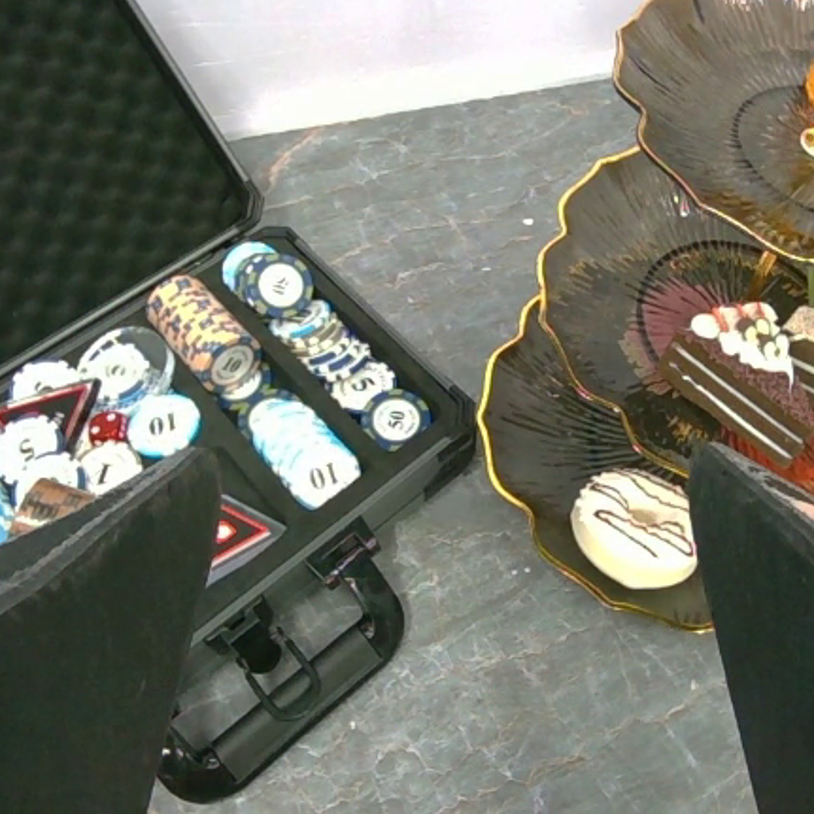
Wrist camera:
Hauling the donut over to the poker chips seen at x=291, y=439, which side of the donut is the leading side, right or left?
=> Left.
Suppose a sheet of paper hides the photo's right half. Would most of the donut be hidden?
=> Yes.
